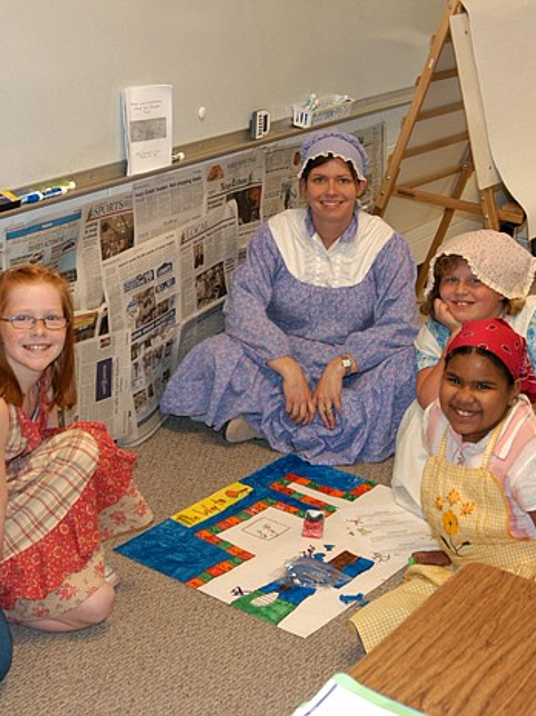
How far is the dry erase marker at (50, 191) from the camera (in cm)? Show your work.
Opposite edges: (19, 201), (76, 185)
Actual span across the view ≈ 13.3 cm
Apparent span = √((76 - 19)² + (201 - 185)²) = 59 px
Focal length ≈ 1180 px
Depth = focal length × actual span / apparent span = 1180 × 13.3 / 59 = 266.0 cm
